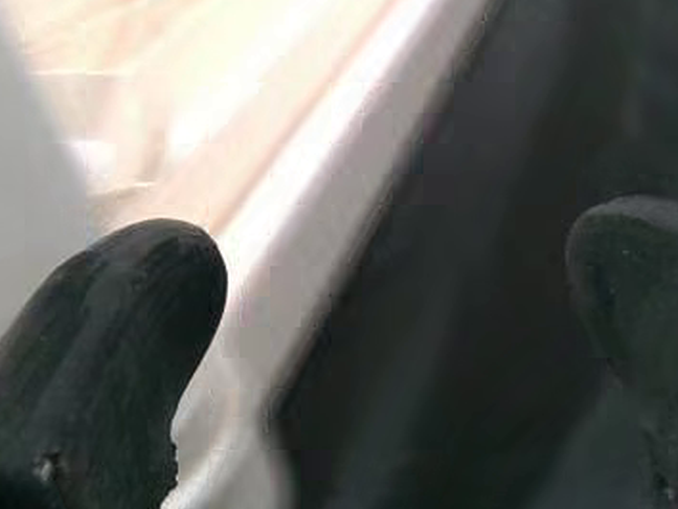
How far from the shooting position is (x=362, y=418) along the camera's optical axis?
0.660ft

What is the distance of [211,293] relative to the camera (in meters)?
0.100

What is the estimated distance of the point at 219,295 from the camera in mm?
104

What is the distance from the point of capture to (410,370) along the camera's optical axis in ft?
0.689

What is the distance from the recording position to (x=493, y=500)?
178 mm

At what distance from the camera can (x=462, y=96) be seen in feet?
1.047

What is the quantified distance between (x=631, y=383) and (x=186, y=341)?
0.169ft

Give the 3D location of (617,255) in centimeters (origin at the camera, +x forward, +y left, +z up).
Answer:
(9.3, -3.3, 0.0)

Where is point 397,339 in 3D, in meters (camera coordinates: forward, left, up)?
(0.219, -0.016, -0.023)

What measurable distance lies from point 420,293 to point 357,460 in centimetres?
5.7

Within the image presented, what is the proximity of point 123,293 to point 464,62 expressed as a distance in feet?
0.964

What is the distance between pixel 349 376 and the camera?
8.35 inches

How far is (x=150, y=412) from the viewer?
0.080 meters

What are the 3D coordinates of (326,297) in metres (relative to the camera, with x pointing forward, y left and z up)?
(0.232, 0.004, -0.012)

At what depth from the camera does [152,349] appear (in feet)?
0.258

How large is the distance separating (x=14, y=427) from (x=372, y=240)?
0.194 metres
